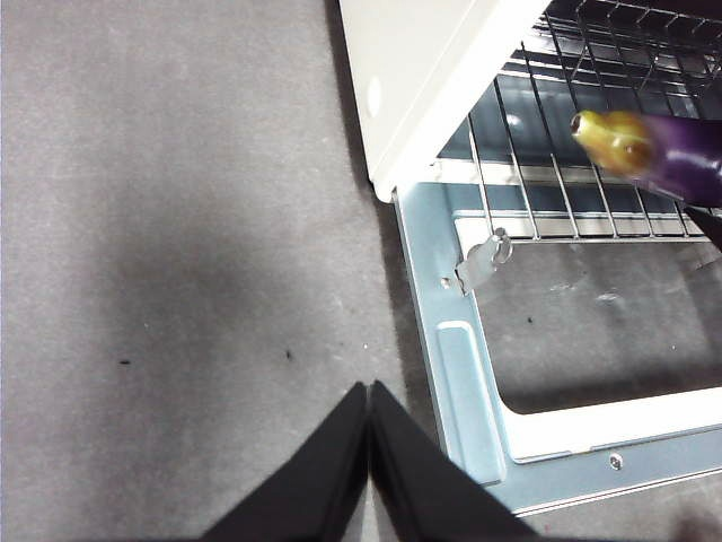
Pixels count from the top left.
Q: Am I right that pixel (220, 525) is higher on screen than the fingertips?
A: no
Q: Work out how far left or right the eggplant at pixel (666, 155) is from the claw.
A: right 0.151 m
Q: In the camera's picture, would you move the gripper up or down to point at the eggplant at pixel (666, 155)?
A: up
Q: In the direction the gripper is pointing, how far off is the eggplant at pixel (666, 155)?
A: approximately 0.164 m
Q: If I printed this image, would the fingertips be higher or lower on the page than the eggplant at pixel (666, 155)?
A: lower
